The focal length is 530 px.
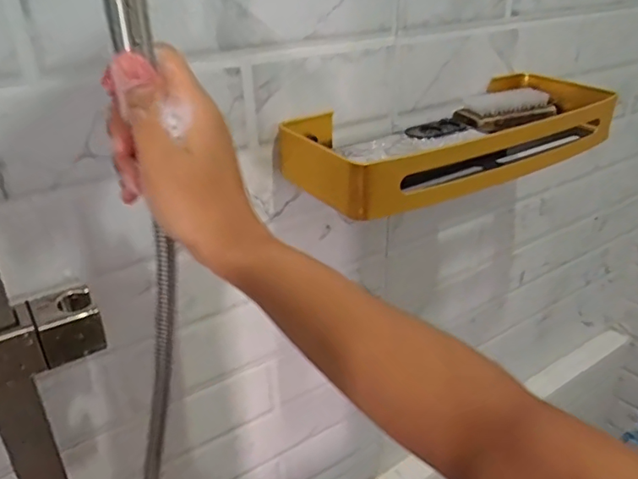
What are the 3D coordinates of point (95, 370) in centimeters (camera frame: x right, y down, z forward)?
(-18.7, 10.9, 44.0)

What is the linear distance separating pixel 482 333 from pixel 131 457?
0.511m

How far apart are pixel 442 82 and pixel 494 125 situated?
0.068m

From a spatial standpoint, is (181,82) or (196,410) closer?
(181,82)

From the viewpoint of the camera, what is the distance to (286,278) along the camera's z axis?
29.7 centimetres

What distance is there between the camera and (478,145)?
406mm

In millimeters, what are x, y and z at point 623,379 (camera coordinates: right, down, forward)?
(612, 281, 1052)

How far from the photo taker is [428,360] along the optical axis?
0.313 metres

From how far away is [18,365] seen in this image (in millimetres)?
335

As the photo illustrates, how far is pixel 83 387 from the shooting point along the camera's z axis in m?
0.440

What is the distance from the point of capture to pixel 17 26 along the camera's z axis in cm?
32.4

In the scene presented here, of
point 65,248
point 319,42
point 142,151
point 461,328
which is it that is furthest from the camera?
point 461,328

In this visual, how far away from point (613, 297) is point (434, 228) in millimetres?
579

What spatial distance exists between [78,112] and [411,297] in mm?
413

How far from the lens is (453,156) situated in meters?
0.392

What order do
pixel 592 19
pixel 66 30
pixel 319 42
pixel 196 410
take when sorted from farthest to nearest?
pixel 592 19, pixel 196 410, pixel 319 42, pixel 66 30

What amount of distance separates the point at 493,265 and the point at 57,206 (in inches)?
21.63

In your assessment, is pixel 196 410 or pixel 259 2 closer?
pixel 259 2

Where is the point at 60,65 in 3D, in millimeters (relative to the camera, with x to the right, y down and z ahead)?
(-166, -112, 343)

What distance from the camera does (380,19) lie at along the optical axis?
46.5 centimetres

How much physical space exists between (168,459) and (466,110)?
464 mm

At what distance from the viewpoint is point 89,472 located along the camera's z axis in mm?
476

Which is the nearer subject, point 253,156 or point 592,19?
point 253,156
